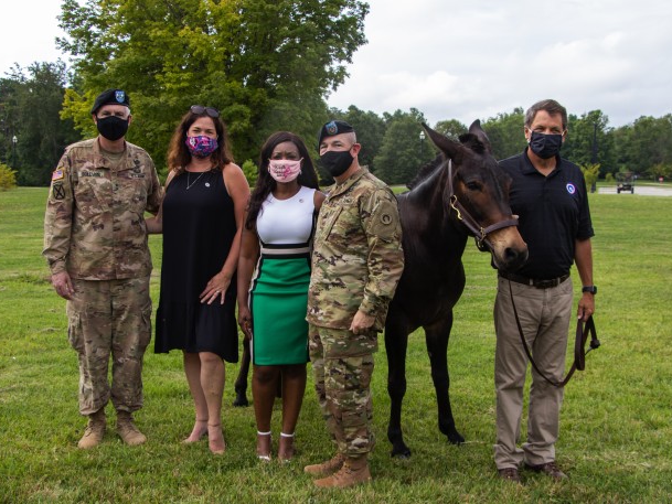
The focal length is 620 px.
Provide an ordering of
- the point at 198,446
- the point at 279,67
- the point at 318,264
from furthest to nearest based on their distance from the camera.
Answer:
the point at 279,67
the point at 198,446
the point at 318,264

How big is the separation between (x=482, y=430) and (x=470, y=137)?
7.77 feet

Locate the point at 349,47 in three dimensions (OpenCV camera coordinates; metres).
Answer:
(0.56, -8.63, 26.08)

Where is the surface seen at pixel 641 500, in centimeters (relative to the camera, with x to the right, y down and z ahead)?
(174, 142, 351)

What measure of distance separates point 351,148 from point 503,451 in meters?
2.10

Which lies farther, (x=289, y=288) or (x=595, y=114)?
(x=595, y=114)

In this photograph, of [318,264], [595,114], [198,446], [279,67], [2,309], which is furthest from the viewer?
[595,114]

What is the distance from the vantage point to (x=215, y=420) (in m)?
4.25

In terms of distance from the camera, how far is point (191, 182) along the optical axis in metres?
4.22

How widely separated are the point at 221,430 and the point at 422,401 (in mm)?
1940

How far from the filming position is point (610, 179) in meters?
68.3

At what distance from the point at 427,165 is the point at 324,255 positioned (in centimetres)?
130

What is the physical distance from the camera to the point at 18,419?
4.75 m

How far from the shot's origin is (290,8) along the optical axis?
23261 millimetres

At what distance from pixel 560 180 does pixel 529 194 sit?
0.22 meters

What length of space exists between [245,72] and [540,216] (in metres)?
21.5

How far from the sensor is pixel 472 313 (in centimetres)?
903

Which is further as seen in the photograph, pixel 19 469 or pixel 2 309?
pixel 2 309

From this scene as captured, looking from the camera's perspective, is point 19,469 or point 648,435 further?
point 648,435

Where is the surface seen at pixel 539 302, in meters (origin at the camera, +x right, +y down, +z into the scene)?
(1.22, 0.31, 3.71)

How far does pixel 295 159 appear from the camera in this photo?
3.86 metres

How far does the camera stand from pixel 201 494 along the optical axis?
3.47 metres

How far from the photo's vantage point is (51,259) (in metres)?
4.11
